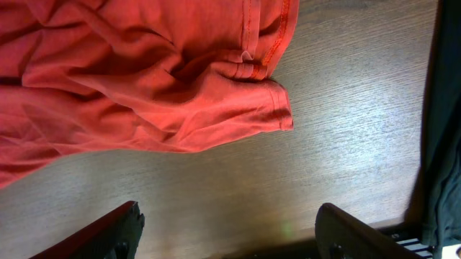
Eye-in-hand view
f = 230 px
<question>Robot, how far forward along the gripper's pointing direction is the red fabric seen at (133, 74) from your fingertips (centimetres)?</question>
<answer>I'd say 13.5 centimetres.</answer>
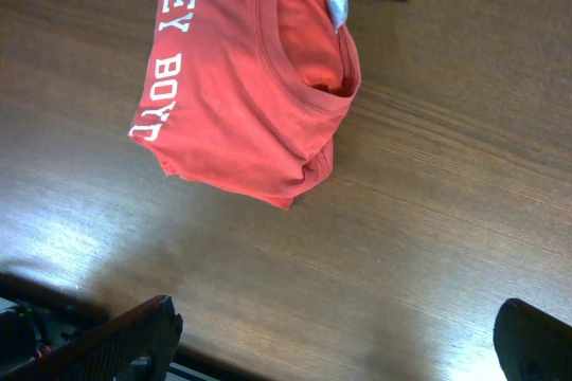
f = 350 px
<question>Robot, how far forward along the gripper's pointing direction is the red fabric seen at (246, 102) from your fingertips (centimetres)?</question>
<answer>I'd say 25.3 centimetres.</answer>
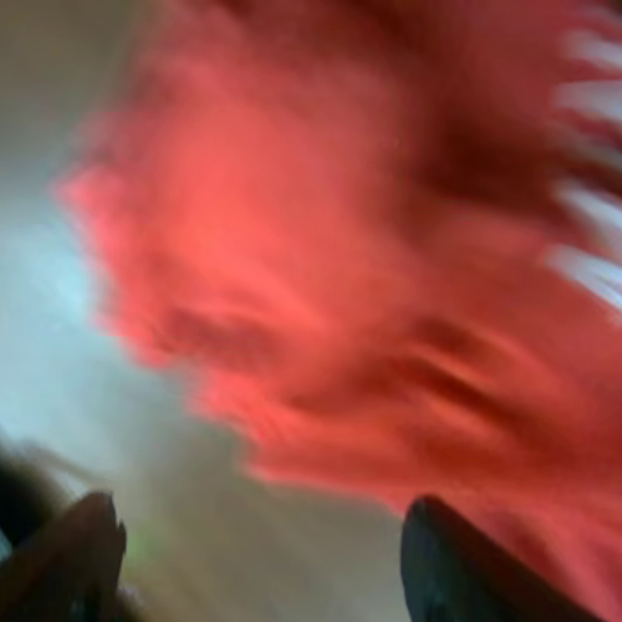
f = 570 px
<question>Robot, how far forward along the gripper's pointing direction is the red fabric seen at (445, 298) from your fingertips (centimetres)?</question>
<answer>I'd say 11.3 centimetres.</answer>
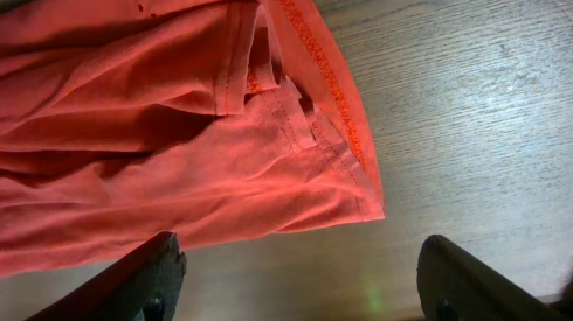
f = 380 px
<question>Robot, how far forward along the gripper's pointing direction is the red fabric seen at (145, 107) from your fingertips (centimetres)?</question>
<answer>I'd say 11.8 centimetres.</answer>
